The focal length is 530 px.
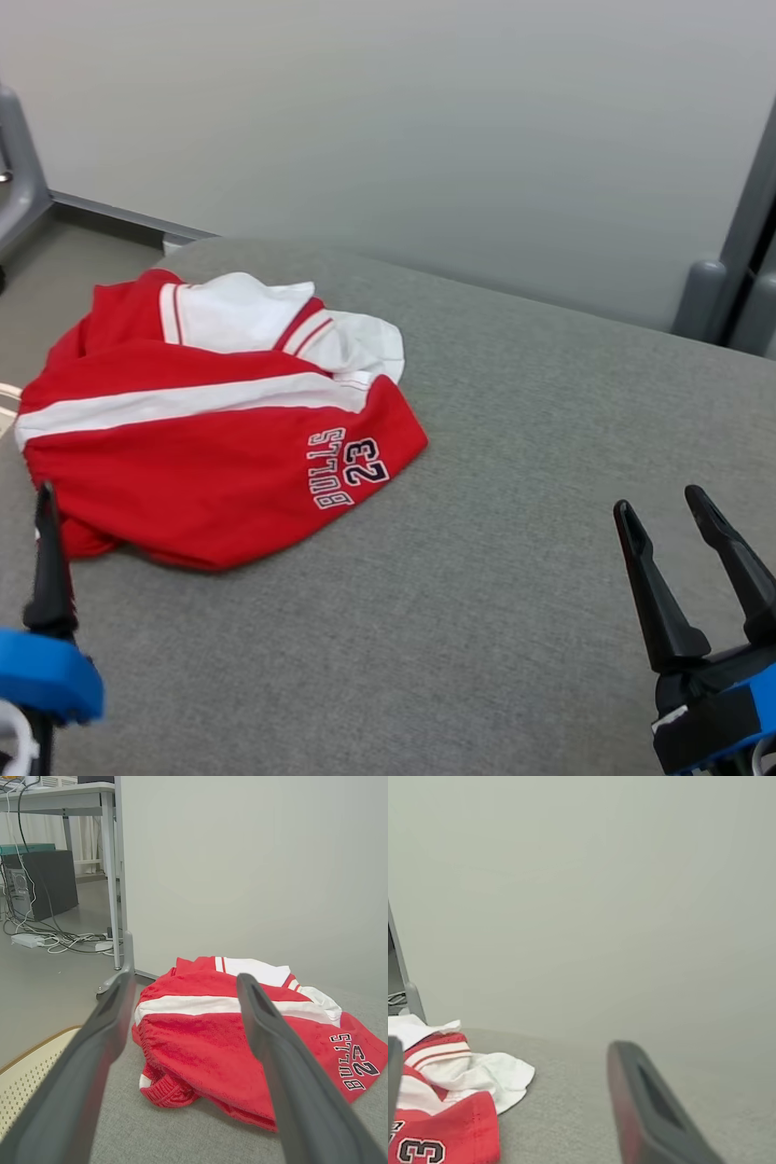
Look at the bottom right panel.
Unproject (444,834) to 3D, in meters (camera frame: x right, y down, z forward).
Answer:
(-0.256, -0.251, 0.975)

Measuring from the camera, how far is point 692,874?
0.719m

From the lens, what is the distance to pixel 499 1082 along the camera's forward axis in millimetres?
442

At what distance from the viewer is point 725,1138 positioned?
35.5 cm

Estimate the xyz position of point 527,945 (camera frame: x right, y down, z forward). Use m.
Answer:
(-0.098, -0.043, 0.936)

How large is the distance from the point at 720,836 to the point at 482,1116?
475mm

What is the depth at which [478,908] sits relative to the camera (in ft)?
3.216

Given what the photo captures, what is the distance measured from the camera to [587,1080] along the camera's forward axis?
460mm

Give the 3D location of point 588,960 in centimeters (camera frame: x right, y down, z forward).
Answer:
(0.8, -1.5, 86.5)

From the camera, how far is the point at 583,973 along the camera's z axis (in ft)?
2.884

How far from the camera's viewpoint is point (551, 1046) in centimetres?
55.9

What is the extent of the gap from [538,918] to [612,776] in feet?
0.851

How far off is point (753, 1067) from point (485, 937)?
0.524 m

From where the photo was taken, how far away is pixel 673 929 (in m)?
0.756

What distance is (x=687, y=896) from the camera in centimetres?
73.2

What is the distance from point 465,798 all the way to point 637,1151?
915mm

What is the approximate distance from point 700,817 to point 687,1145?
660 mm
